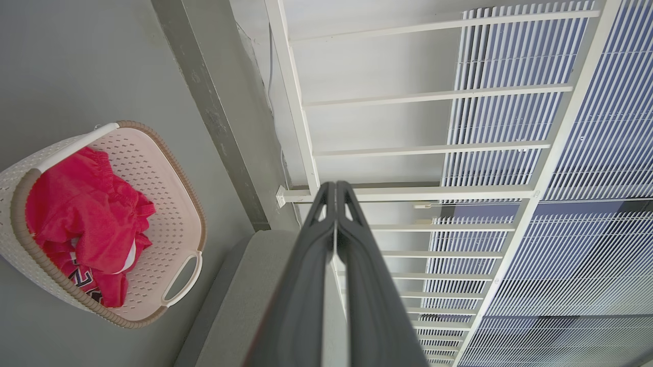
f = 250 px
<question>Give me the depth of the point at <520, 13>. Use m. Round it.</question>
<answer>roughly 0.64 m</answer>
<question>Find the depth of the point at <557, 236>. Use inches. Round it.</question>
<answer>roughly 43 in</answer>
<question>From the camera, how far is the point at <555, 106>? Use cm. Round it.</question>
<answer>roughly 74 cm</answer>
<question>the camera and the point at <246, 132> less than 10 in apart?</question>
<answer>no</answer>
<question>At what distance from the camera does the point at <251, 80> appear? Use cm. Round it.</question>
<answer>roughly 88 cm</answer>
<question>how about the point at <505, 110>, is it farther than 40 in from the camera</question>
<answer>no</answer>
